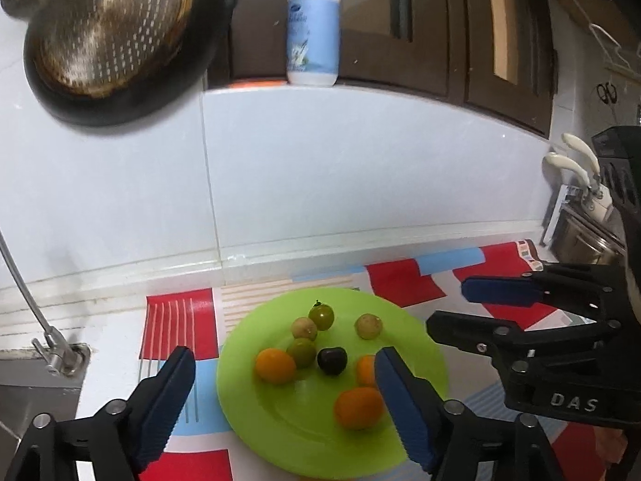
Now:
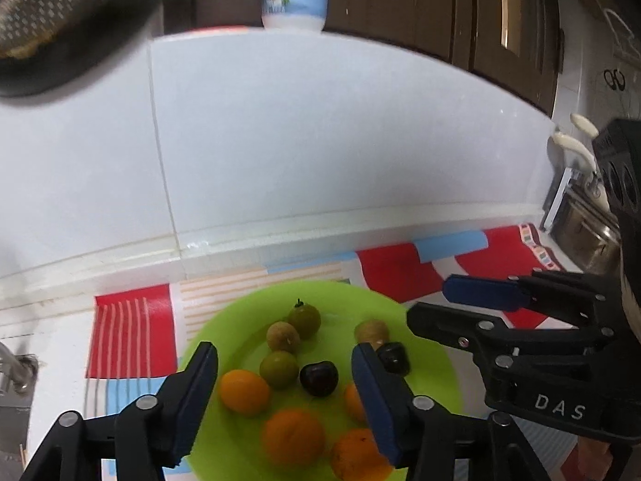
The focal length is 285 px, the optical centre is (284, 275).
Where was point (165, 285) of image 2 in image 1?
[209, 289]
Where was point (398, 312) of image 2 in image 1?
[401, 314]
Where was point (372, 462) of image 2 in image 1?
[371, 419]
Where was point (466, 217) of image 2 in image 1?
[465, 235]
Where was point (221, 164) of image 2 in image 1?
[257, 193]
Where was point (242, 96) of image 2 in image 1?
[274, 140]
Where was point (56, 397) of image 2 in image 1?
[106, 379]
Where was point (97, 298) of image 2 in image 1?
[148, 298]
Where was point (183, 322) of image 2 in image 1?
[223, 319]
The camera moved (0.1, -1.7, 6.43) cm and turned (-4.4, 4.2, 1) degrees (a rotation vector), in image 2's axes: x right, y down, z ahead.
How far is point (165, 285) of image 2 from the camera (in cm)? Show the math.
Same point in image 1: (209, 289)
Lens distortion: too large to triangulate
Depth ≈ 26.8 cm
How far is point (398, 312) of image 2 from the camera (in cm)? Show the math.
Same point in image 1: (401, 314)
Lens distortion: too large to triangulate
Depth ≈ 24.4 cm
